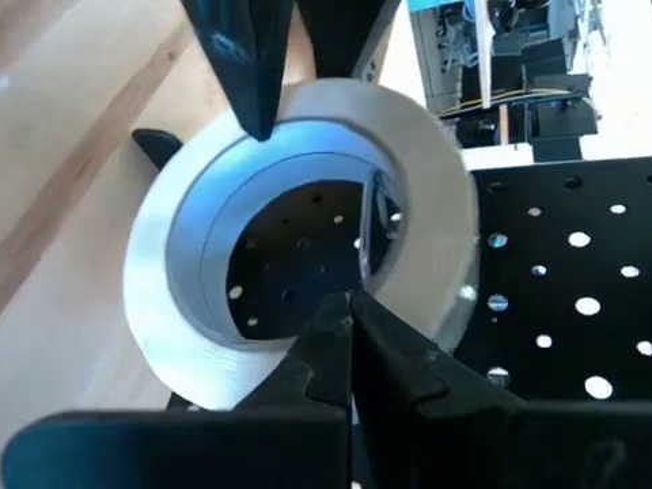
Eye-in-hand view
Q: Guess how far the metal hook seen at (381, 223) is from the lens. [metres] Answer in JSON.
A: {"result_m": 0.164}
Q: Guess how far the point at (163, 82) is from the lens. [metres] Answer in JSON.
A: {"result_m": 0.171}
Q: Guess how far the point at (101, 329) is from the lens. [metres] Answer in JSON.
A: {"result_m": 0.144}
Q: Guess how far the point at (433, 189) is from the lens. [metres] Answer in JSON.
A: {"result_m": 0.130}
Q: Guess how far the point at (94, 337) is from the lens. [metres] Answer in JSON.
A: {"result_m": 0.141}
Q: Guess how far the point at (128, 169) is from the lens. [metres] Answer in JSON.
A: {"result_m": 0.155}
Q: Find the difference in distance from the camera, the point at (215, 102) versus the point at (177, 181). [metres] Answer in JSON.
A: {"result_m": 0.050}
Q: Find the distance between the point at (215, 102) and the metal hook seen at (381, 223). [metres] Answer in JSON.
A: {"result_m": 0.098}
